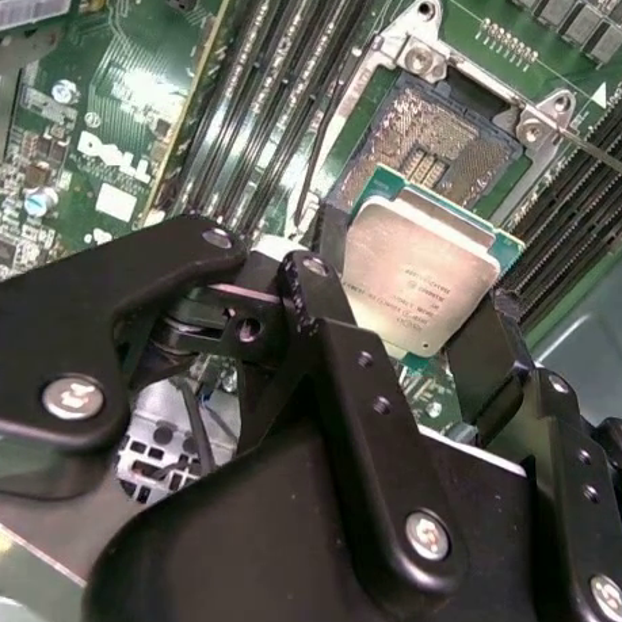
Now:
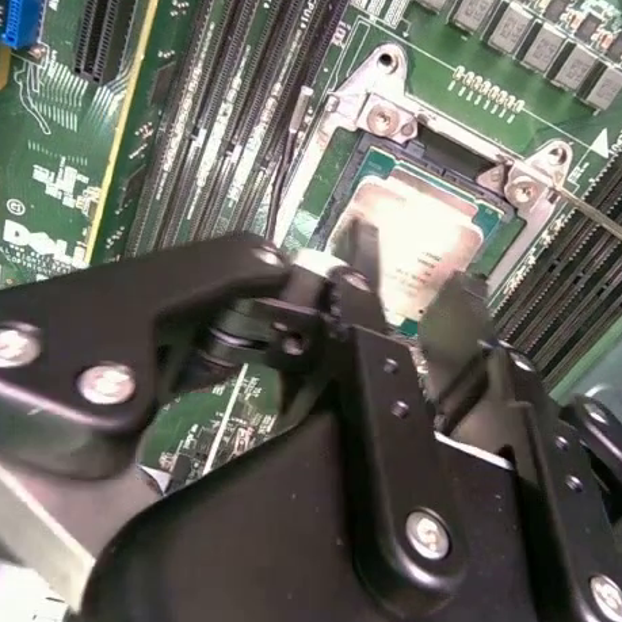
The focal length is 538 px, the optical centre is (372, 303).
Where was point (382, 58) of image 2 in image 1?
[422, 7]
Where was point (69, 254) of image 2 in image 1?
[134, 166]
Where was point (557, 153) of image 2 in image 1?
[562, 102]
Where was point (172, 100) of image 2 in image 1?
[242, 31]
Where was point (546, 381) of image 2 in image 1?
[539, 311]
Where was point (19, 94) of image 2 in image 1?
[109, 18]
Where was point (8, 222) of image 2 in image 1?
[84, 133]
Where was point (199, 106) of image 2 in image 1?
[264, 38]
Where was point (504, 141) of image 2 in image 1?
[519, 87]
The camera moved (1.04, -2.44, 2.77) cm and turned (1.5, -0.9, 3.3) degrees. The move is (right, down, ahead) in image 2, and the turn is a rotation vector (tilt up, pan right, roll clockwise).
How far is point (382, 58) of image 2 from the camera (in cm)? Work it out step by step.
Same point in image 1: (422, 7)
Lens distortion: small
With the camera's turn undone = (422, 7) rotated by (-1.5, 0.9, -3.3) degrees = (413, 22)
Shift in y = 22 - 58 = -36 px
Pixels from centre = 22 - 303 = -281 px
Depth = (focal length · move down - pixels from centre · move ahead) / shift = (538 · (-2.44) - (-281) · 2.77) / (-36) = (-1312.72 - (-778.37)) / (-36) = -534.35 / (-36) = 14.8 cm
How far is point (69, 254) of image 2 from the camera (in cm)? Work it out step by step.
Same point in image 1: (134, 166)
Lens distortion: small
With the camera's turn undone = (134, 166) rotated by (-1.5, 0.9, -3.3) degrees = (138, 195)
Shift in x = 138 - 69 = 69 px
Pixels from centre = 138 - 372 = -234 px
Depth = (focal length · move right - pixels from centre · move ahead) / shift = (538 · 1.04 - (-234) · 2.77) / 69 = (559.52 - (-648.18)) / 69 = 1207.7 / 69 = 17.5 cm
